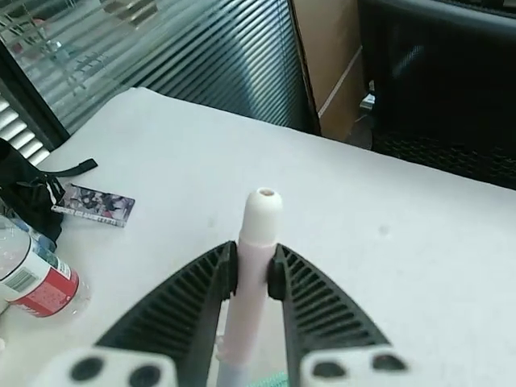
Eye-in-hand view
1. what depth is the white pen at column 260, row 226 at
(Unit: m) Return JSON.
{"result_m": 0.131}
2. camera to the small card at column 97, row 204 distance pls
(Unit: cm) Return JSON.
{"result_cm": 50.0}
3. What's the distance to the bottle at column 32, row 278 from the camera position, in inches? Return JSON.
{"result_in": 14.1}
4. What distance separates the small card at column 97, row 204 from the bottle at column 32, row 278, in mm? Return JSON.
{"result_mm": 159}
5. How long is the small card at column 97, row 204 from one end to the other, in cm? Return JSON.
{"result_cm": 9.2}
